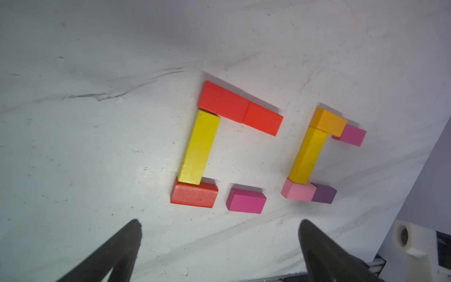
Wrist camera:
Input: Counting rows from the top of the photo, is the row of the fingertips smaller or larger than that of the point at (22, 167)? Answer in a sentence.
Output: The row number is larger for the fingertips.
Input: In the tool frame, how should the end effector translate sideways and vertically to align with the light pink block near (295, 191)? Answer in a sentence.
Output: In the gripper's own frame, pointing the fingers straight at the light pink block near (295, 191) calls for a shift of 126 mm to the right and 110 mm down.
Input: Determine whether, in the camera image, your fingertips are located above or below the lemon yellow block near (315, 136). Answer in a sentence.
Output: The fingertips appear below the lemon yellow block near (315, 136) in the camera image.
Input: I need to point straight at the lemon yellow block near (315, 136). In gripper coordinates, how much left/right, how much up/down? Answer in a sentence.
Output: Aligning the claw with the lemon yellow block near (315, 136) in the end effector's frame takes 150 mm to the right and 23 mm down.
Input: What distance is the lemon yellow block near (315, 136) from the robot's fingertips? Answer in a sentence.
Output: The Euclidean distance from the gripper fingertips to the lemon yellow block near (315, 136) is 225 mm.
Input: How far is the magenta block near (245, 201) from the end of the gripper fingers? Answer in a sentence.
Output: Measured at the fingertips, my distance to the magenta block near (245, 201) is 158 mm.
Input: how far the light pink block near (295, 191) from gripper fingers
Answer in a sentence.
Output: The light pink block near (295, 191) lies roughly 219 mm from the fingertips.
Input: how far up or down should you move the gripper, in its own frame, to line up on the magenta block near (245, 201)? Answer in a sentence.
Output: The gripper's vertical error to the magenta block near (245, 201), expressed in its own frame, is 102 mm down.
